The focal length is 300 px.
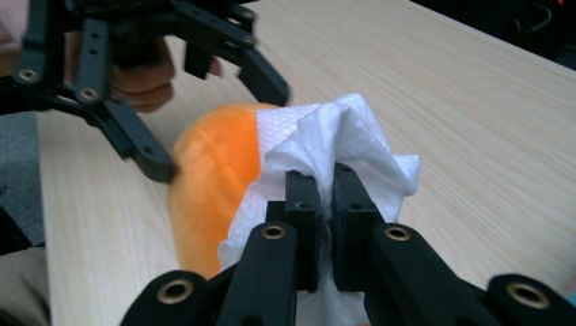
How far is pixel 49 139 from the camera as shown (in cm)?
29.4

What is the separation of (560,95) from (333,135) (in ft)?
1.334

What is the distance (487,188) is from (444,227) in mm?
64

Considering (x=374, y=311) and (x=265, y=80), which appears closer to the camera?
(x=374, y=311)

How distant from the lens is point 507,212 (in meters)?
0.238

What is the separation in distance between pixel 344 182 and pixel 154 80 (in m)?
0.162

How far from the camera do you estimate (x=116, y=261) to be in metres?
0.210

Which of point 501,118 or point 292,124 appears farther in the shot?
point 501,118

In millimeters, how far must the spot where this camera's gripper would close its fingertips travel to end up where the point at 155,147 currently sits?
70

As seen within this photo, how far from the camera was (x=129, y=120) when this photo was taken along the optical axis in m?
0.130

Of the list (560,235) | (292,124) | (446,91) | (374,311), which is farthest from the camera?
(446,91)

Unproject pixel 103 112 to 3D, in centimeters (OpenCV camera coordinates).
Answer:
(-8.1, -2.2, 12.9)

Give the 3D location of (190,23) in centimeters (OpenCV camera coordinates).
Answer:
(-5.7, -8.2, 17.4)

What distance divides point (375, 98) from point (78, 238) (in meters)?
0.316

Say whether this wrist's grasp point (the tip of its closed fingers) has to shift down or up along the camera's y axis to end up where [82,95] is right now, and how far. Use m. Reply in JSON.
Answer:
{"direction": "up", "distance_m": 0.035}

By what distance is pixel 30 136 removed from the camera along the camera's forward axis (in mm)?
1276

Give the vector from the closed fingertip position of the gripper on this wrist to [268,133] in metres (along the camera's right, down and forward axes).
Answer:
(-0.016, -0.018, 0.001)

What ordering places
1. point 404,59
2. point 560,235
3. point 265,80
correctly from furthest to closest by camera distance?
point 404,59 → point 560,235 → point 265,80

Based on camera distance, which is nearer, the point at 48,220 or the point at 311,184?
the point at 311,184

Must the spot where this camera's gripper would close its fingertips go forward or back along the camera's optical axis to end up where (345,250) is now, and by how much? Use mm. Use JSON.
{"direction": "back", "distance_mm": 37}

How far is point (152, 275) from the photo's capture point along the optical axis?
20.4cm

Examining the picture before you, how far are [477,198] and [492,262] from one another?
5.7 cm

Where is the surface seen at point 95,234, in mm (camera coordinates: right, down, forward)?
(-147, 55, 225)

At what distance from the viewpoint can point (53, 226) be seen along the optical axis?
0.229 m

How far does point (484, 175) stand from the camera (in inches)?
10.41

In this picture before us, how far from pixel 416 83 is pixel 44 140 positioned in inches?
16.34

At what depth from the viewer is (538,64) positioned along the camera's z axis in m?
0.394
